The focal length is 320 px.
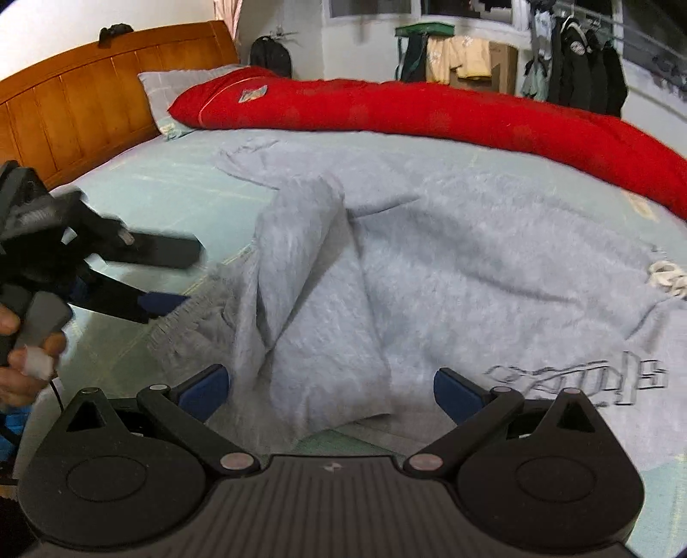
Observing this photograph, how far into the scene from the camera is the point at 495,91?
1.42 metres

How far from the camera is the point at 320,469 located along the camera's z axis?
0.06 meters

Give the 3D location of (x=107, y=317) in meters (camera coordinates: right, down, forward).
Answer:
(-0.234, 0.017, 0.280)

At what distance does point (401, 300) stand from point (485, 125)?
25.05 inches

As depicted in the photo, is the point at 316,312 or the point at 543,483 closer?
the point at 543,483

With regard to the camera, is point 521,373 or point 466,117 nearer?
point 521,373

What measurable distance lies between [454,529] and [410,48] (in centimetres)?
214.6

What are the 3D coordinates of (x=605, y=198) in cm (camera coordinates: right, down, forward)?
(56.9, -21.6, 47.9)

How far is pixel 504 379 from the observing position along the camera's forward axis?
177mm

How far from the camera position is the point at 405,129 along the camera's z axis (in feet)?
2.32

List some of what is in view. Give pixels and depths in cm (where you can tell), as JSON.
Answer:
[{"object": "long red duvet", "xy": [430, 112], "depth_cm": 66.3}, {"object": "ribbed cuff", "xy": [189, 313]}, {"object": "pillow", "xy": [180, 86], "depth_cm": 107.8}, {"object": "pale green bed sheet", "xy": [172, 189], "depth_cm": 55.1}]

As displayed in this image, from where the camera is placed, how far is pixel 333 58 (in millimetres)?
2185

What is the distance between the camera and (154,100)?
1023 millimetres

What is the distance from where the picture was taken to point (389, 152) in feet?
1.96

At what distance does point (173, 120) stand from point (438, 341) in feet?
4.37

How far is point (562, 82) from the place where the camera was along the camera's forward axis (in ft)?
3.27

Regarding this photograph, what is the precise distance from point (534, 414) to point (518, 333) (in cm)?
15.4

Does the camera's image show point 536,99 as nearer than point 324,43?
Yes
